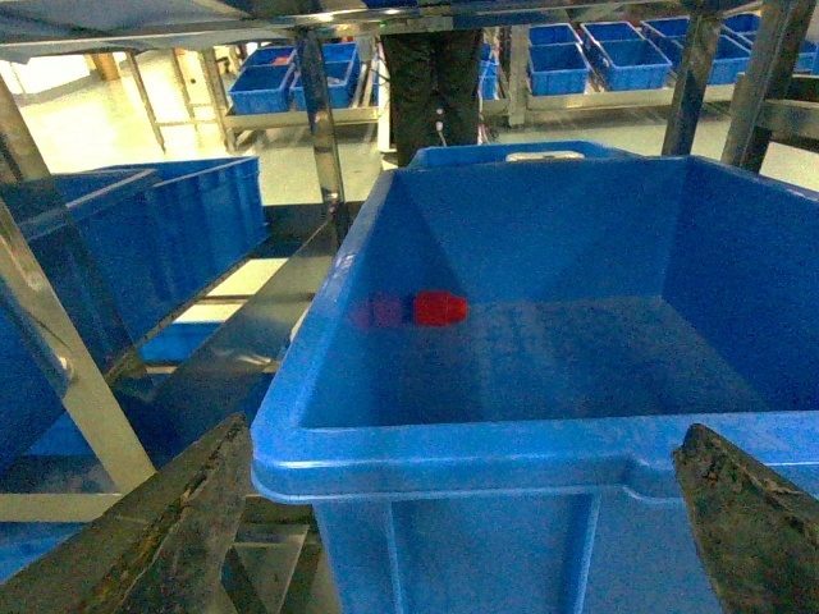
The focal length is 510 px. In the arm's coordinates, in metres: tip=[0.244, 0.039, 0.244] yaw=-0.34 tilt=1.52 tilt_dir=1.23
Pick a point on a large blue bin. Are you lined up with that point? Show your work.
Large blue bin: at (479, 461)
Spot straight below the gripper: below the picture
Gap right in the picture ~ 0.006 m
Gap up in the picture ~ 0.035 m
Picture right, in the arm's axes = (cos(yaw), sin(yaw)) = (cos(-0.34), sin(-0.34)) = (0.943, -0.333)
Picture up, in the arm's axes = (-sin(yaw), cos(yaw)) = (0.333, 0.943)
Move = gap right * picture right + gap up * picture up = 0.006 * (0.943, -0.333) + 0.035 * (0.333, 0.943) = (0.017, 0.031) m
Goal = tip + move = (0.244, 0.039) + (0.017, 0.031) = (0.261, 0.070) m
Length of the move = sqrt(0.017**2 + 0.031**2) = 0.035 m
Lined up (within 0.02 m)? 0.035 >= 0.02, so no
